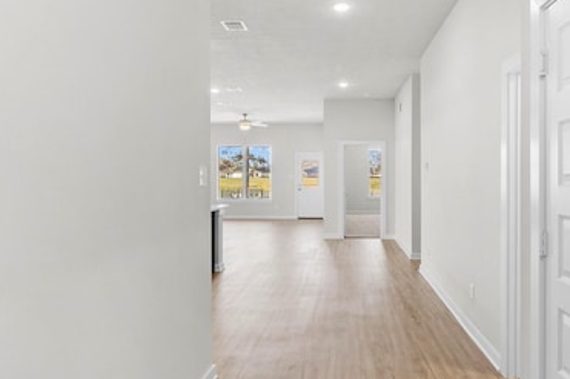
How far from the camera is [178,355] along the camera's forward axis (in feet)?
8.31

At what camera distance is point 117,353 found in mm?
1869

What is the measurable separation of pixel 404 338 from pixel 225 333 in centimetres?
149

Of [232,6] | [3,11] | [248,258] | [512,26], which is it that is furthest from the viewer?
[248,258]

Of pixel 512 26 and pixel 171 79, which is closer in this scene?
pixel 171 79

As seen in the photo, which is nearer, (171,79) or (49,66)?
(49,66)

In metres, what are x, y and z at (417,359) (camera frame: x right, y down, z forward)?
(0.95, 1.22, 3.40)

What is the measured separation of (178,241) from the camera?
2.53 meters

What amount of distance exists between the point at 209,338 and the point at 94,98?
74.0 inches

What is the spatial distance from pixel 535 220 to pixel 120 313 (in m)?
1.66

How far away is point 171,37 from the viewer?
7.86 feet

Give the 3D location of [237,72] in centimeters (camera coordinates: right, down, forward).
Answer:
(-71, -181, 758)

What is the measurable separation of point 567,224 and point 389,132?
823cm

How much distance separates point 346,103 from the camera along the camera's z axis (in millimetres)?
9840

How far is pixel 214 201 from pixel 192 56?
37.6 ft

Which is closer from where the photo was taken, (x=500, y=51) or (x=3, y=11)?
(x=3, y=11)

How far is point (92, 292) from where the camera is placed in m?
1.69

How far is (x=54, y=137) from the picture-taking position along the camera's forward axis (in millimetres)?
1470

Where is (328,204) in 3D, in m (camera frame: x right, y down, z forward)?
(0.93, 0.32, 10.13)

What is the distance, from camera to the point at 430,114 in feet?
19.0

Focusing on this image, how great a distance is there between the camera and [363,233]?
35.3 feet

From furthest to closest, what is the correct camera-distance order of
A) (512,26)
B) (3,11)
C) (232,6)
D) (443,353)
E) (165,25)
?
1. (232,6)
2. (443,353)
3. (512,26)
4. (165,25)
5. (3,11)

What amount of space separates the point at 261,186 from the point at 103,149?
12815 millimetres
